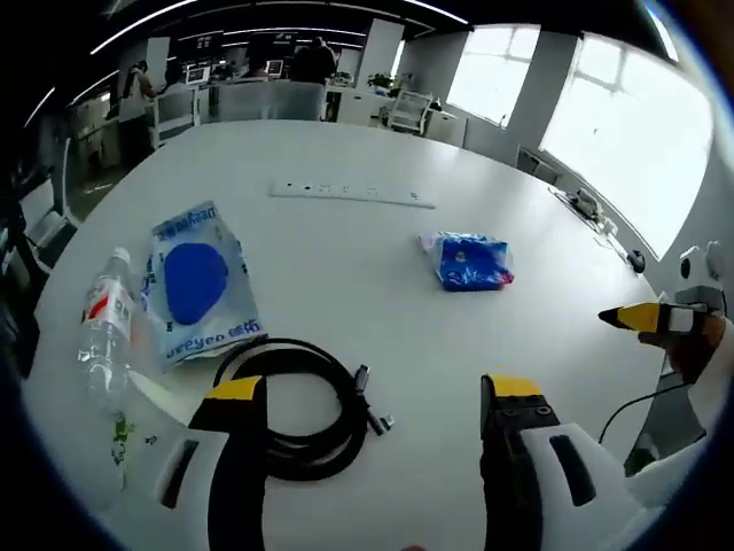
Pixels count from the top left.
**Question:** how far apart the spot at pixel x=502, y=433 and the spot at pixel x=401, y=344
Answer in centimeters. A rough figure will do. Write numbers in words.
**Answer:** Sixteen centimetres

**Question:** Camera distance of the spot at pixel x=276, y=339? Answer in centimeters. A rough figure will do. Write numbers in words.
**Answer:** Eighteen centimetres

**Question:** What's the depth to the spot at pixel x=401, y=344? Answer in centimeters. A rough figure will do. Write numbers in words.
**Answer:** Twenty-two centimetres

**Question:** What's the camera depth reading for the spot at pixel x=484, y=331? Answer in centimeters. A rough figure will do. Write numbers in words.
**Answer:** Twenty-five centimetres

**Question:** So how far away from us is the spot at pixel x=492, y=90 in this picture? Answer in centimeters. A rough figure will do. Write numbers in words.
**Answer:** Two hundred thirty-nine centimetres

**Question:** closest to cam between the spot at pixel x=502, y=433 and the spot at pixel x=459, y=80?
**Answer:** The spot at pixel x=502, y=433

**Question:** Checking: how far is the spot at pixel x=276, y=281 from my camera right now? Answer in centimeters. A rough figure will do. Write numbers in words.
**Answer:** Twenty-four centimetres

